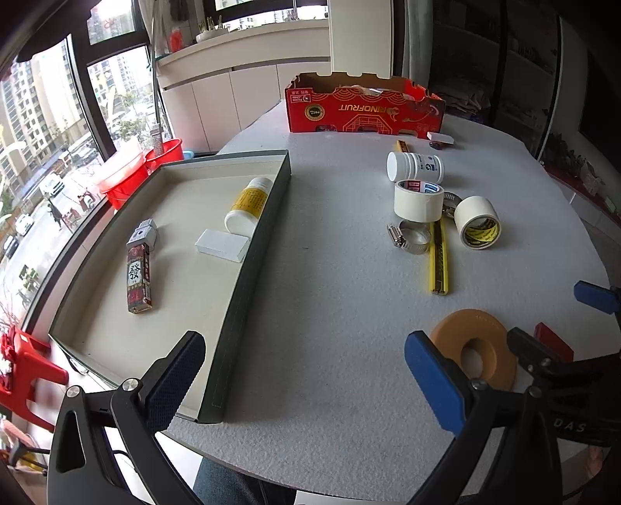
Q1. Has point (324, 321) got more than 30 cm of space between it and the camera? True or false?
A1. False

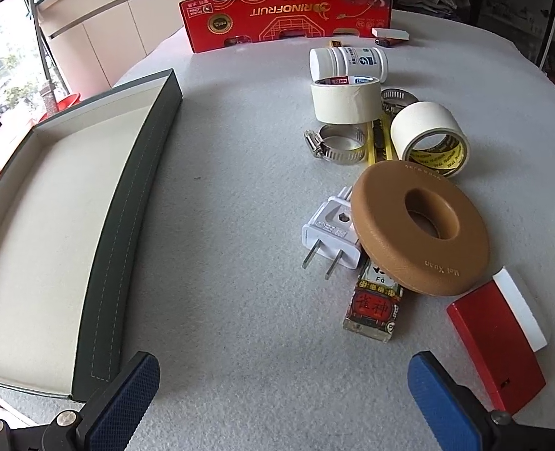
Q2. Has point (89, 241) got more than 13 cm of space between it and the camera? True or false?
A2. True

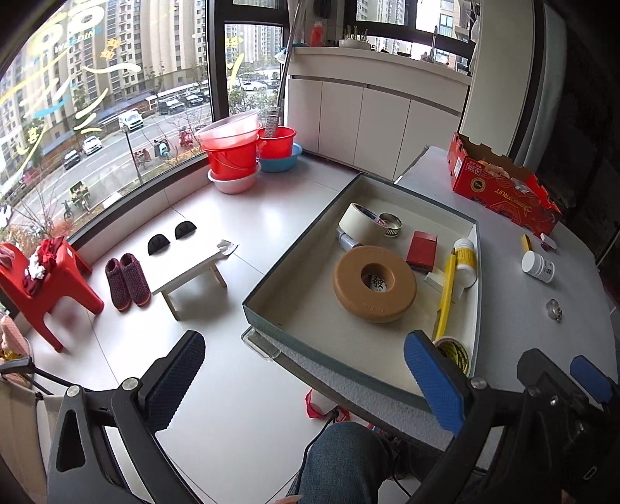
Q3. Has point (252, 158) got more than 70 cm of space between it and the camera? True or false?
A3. True

